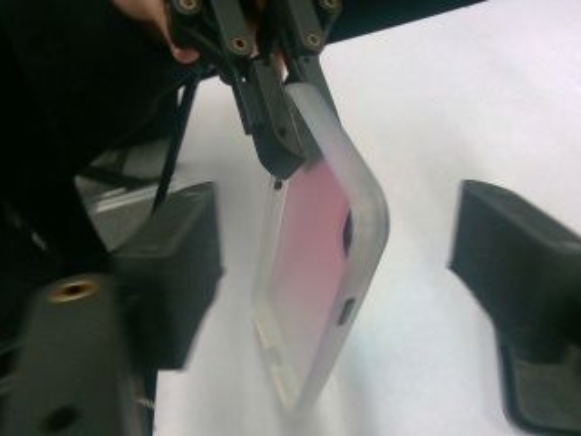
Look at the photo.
In the real scene, the surface at x=376, y=358 and the surface at x=240, y=295 are separated by one hundred eleven millimetres, point to point.
From where the picture was taken, the surface at x=53, y=322 is about sixty-three millimetres away.
The surface at x=403, y=302 and the surface at x=53, y=322 sit about two hundred thirty-three millimetres from each other.
The surface at x=403, y=302 lies at roughly two hundred sixty-two millimetres from the camera.
The surface at x=556, y=291 lies at a distance from the surface at x=420, y=193 of about two hundred fifty-nine millimetres.
The scene depth at the surface at x=376, y=358 is two hundred forty-four millimetres.
